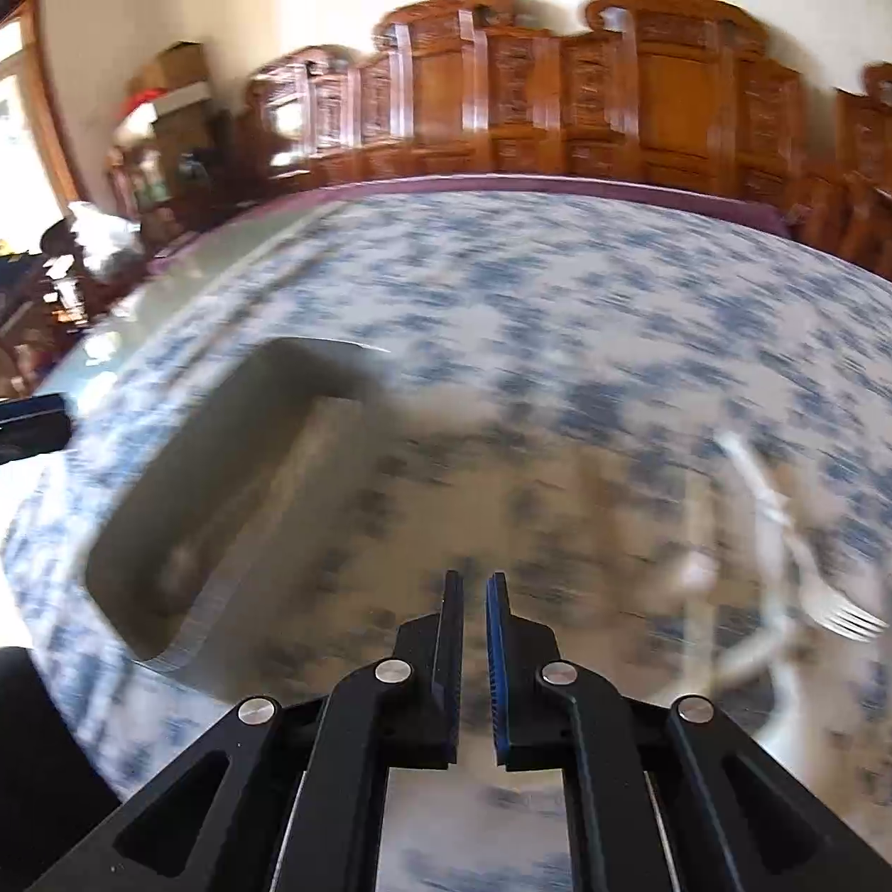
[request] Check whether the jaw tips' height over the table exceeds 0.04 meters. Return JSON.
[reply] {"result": true}
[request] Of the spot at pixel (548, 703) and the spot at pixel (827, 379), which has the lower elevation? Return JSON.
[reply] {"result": "spot at pixel (827, 379)"}
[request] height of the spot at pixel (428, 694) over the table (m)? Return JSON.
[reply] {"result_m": 0.107}
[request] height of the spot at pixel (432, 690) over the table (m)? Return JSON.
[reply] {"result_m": 0.107}
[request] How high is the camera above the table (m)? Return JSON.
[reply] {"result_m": 0.191}
